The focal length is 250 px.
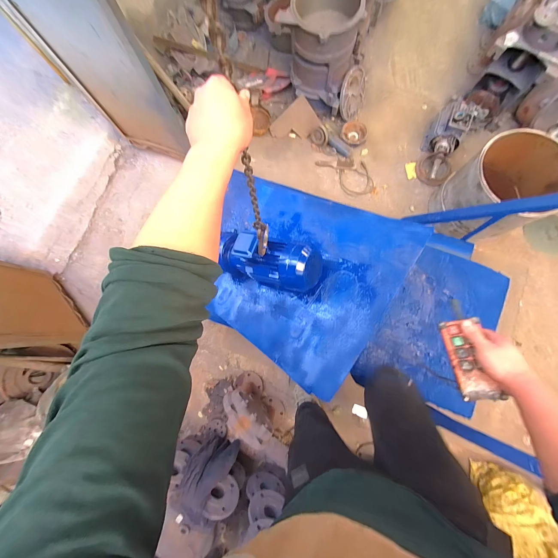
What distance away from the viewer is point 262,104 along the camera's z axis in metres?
1.628

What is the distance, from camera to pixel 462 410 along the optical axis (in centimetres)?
109.1

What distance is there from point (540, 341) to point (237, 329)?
62.95 inches

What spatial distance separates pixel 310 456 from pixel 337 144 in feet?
5.261

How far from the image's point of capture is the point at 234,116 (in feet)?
1.101

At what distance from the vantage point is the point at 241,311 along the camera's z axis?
3.763 ft

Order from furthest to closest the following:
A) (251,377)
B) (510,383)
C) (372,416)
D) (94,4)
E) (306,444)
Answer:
(251,377) → (94,4) → (306,444) → (372,416) → (510,383)

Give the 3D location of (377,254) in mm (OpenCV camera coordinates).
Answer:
(368, -91, 935)

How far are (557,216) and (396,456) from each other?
178.2 cm

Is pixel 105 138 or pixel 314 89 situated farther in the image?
pixel 105 138

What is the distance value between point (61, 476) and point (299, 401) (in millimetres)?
1220

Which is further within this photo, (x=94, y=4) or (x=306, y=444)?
(x=94, y=4)

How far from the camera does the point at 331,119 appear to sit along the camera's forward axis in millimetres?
1633

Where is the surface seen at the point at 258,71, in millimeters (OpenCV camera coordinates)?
(-141, -1409, 1695)

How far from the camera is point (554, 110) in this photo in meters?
1.397

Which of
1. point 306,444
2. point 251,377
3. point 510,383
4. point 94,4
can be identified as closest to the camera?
point 510,383

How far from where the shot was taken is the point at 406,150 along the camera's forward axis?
1.549 metres

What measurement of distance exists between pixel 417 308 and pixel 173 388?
1.211 metres

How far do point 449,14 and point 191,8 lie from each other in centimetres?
165.8

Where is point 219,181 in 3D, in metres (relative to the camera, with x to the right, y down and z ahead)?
(-0.073, -0.120, 0.309)

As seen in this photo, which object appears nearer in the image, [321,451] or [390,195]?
[321,451]

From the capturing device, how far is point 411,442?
0.588 metres

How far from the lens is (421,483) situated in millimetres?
543
